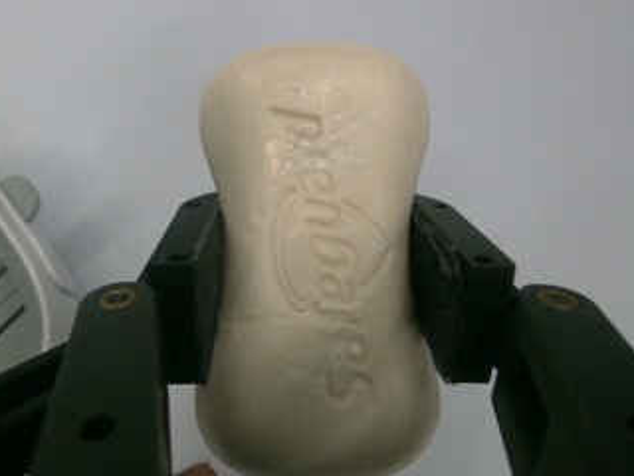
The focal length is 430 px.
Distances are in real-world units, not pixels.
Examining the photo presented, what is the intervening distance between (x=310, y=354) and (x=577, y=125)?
0.208m

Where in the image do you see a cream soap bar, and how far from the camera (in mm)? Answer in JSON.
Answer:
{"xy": [316, 246], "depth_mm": 80}

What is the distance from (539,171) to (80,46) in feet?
0.779

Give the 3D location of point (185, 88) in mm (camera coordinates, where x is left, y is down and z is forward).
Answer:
(66, -75, 210)

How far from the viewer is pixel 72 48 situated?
0.210 meters

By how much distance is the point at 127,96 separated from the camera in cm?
20.7

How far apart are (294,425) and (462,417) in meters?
0.134

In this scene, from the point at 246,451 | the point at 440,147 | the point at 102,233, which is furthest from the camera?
the point at 440,147

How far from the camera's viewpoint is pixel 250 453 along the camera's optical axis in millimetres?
78

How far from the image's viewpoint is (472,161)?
213mm

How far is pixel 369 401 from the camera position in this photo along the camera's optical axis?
0.077 metres

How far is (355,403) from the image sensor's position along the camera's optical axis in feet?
0.252

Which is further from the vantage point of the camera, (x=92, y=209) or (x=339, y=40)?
(x=339, y=40)

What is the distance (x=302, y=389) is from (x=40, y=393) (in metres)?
0.042

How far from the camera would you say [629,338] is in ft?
0.657

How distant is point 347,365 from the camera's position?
0.253 feet

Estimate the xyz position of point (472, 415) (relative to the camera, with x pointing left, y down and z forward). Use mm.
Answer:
(-65, 75, 186)

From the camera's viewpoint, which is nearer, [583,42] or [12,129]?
[12,129]
